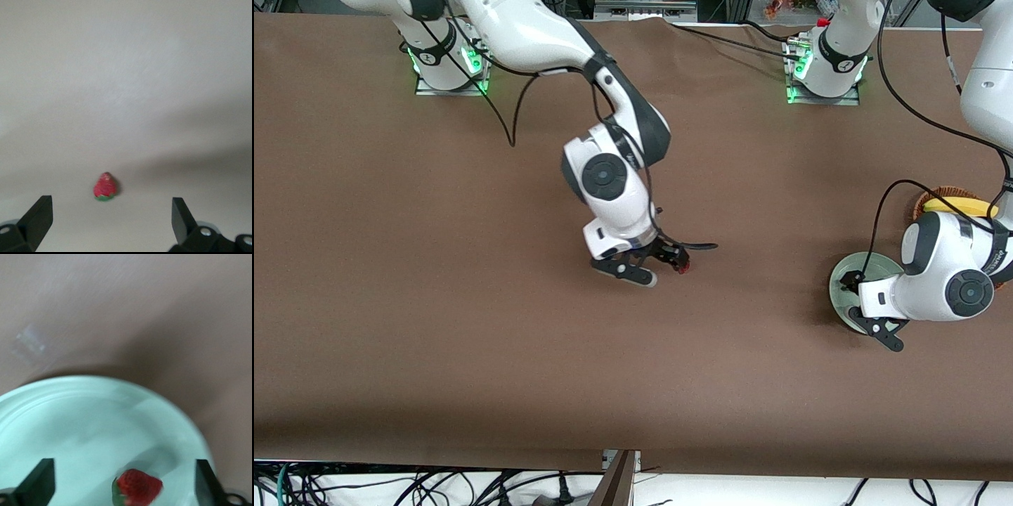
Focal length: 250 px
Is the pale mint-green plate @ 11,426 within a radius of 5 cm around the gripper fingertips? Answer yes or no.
no
